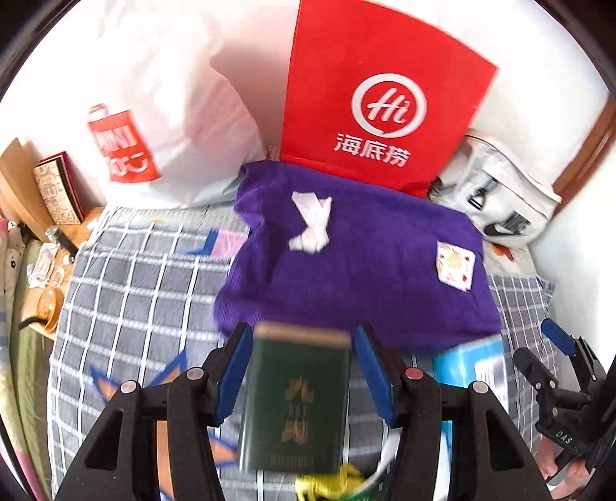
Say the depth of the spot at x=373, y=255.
11 in
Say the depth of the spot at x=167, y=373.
8 in
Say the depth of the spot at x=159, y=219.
10 in
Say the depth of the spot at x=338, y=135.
10 in
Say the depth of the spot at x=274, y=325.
7 in
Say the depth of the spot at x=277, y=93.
11 in
